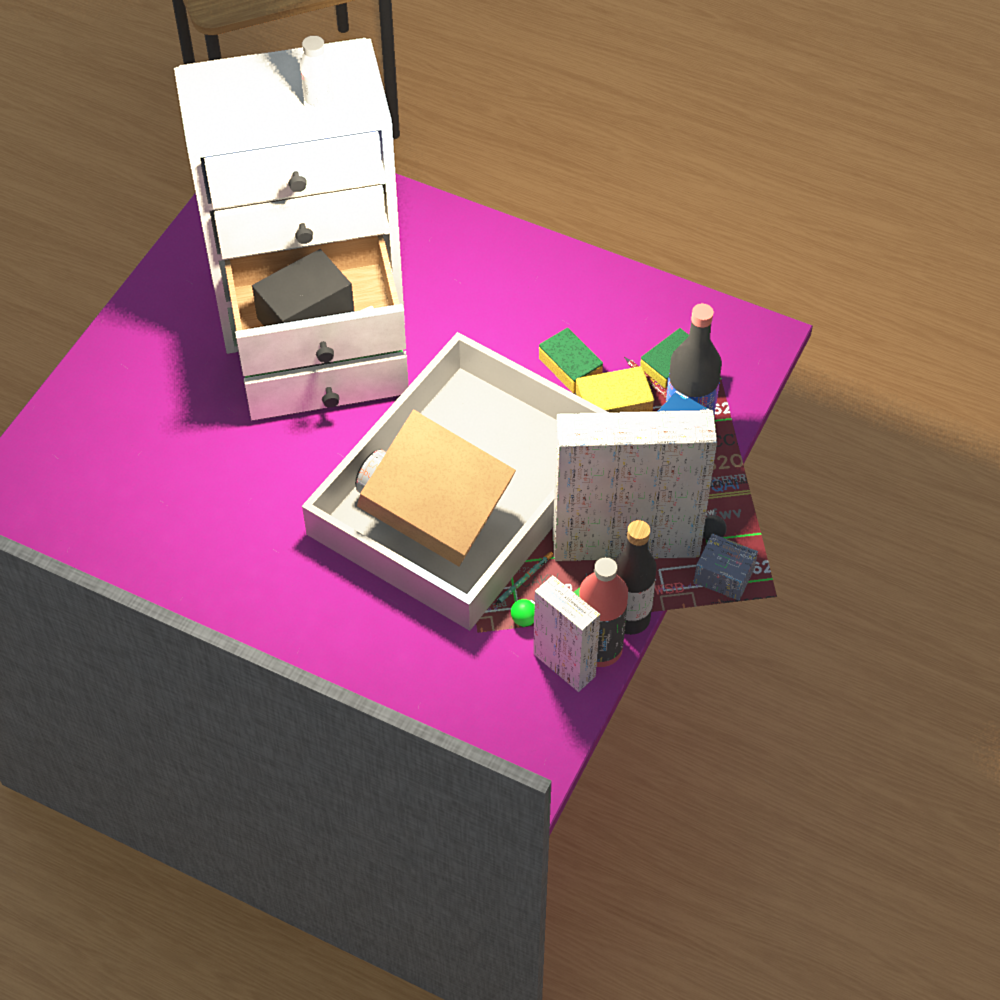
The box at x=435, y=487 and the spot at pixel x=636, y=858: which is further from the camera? spot at pixel x=636, y=858
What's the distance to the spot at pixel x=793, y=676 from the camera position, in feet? 11.9
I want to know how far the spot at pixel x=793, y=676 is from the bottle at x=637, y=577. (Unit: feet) 3.4
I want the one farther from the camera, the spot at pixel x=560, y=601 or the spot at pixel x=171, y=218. spot at pixel x=171, y=218
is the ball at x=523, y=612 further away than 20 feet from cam no
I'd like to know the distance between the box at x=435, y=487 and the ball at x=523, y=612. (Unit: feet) 0.7
